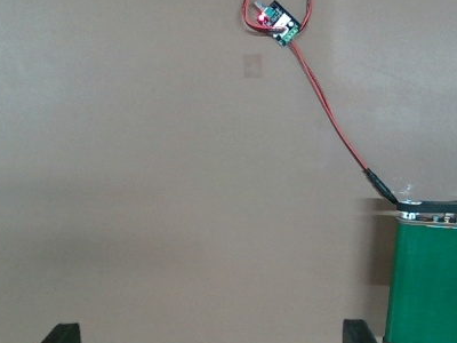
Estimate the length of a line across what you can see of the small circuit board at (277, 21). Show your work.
Physical span ≈ 5.6 cm
Edges: (263, 5), (292, 38)
Span in the image = sqrt((292 - 263)^2 + (38 - 5)^2) = 44 px
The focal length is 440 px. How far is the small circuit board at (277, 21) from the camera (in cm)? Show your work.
Distance from the camera = focal length * physical span / span in the image = 440 * 5.6 / 44 = 56.0 cm
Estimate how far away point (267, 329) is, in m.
0.599
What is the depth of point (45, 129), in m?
0.570
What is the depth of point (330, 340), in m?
0.602
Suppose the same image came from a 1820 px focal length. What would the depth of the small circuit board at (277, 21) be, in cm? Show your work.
Distance from the camera = focal length * physical span / span in the image = 1820 * 5.6 / 44 = 231.6 cm
